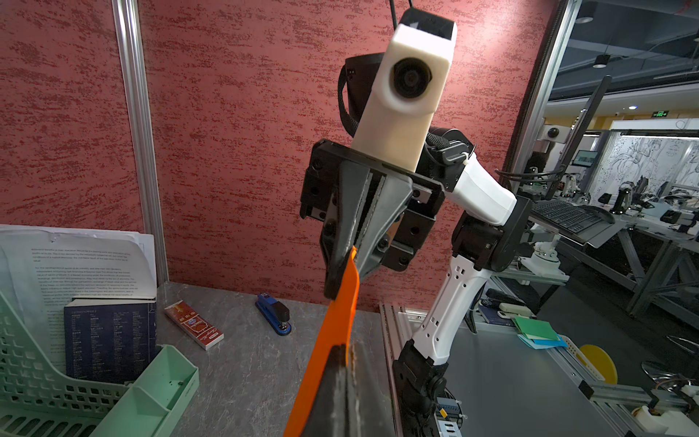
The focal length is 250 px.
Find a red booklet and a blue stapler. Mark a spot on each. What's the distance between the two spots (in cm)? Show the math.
Red booklet: pixel (202, 331), depth ≈ 62.8 cm
Blue stapler: pixel (275, 311), depth ≈ 68.5 cm
Offset across the image ≈ 17.2 cm
Depth offset = 68.5 - 62.8 = 5.7 cm
Distance = √(offset across the image² + depth offset²) = √(17.2² + 5.7²) = 18.1 cm
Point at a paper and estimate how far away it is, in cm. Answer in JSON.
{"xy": [62, 266], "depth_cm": 43.0}
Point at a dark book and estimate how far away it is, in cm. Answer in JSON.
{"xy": [110, 326], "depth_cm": 44.2}
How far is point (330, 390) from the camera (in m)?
0.071
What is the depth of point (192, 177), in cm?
72.1
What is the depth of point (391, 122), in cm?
15.2
